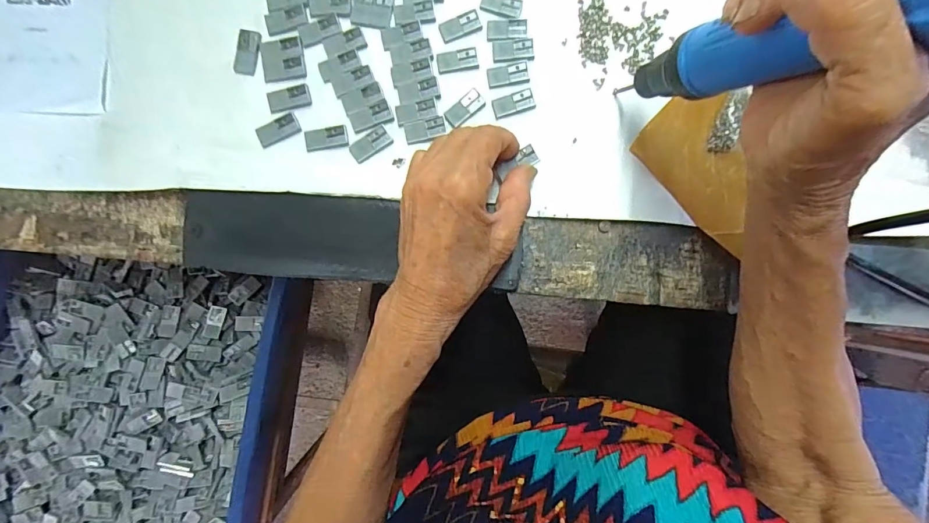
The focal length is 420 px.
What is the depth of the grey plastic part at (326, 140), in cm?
27.6
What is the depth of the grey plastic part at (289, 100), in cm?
27.8
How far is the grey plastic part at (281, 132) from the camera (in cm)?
27.6
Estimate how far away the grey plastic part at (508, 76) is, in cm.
28.4
